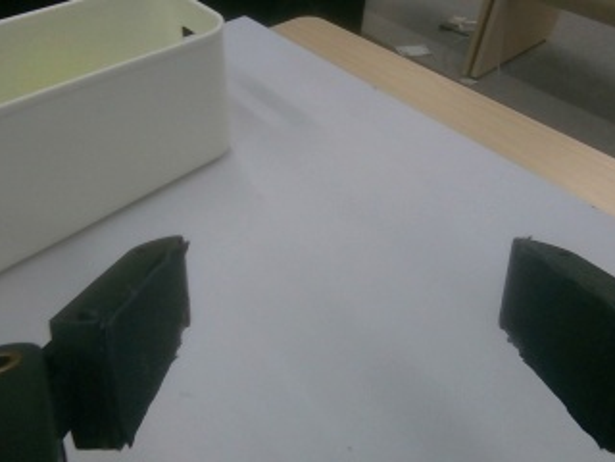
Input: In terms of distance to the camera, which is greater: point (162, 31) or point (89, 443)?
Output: point (162, 31)
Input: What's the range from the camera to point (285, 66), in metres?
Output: 0.399 meters
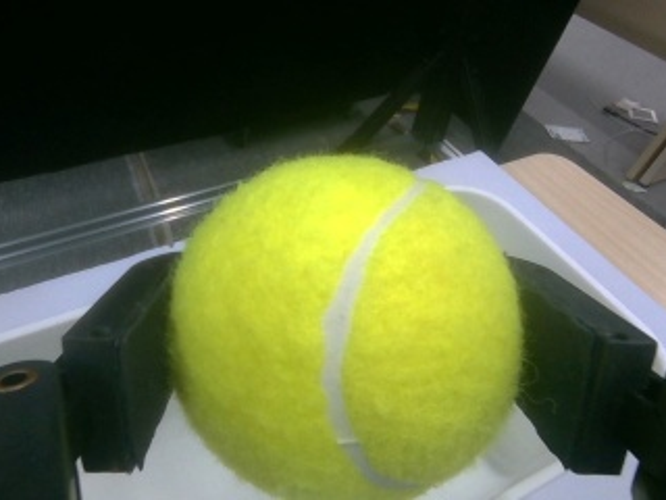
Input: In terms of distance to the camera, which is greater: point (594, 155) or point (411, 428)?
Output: point (594, 155)
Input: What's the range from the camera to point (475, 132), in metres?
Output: 1.325 meters
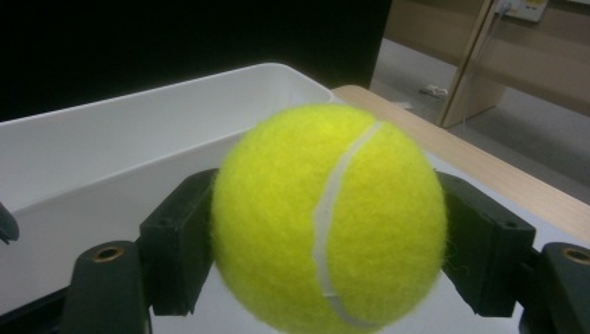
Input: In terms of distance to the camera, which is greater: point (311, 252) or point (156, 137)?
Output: point (156, 137)
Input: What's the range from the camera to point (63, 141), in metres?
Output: 0.223 meters
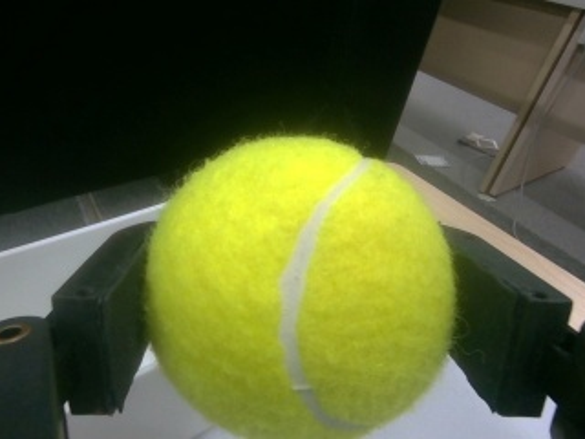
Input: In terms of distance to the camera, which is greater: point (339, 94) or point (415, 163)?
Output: point (415, 163)
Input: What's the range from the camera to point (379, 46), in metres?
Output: 1.210 meters
